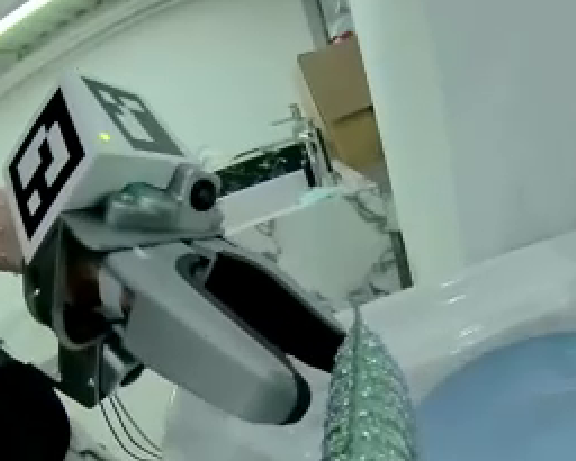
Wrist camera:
distance from camera to point [307, 95]? (in inches)
Answer: 54.4
What's the range from the camera to point [532, 459]? (in inches)
Answer: 4.7
What is the distance between the camera and point [365, 264]? (in inches)
Answer: 24.8
Which object, point [127, 365] or point [210, 234], has more distance to the camera?
Answer: point [210, 234]
How far into the scene is point [91, 221], counting from the camera? (in inches)
Answer: 6.0
Between point [127, 365] and point [91, 221], how far is it? (in inches)
Answer: 2.7
